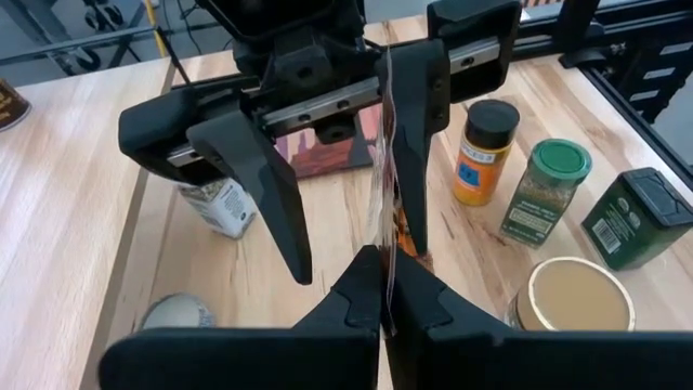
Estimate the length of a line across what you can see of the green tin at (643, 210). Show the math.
Real size ≈ 8.3 cm
Endpoints: (598, 250), (671, 187)
Size in the image = √((671 - 598)² + (250 - 187)²) = 96 px
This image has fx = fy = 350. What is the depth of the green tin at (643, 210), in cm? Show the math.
Depth = focal length × real size / size in the image = 350 × 8.3 / 96 = 30.3 cm
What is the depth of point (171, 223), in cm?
42.0
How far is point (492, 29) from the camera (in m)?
0.15
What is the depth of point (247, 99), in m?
0.16
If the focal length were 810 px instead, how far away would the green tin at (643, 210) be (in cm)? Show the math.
Depth = focal length × real size / size in the image = 810 × 8.3 / 96 = 70.0 cm
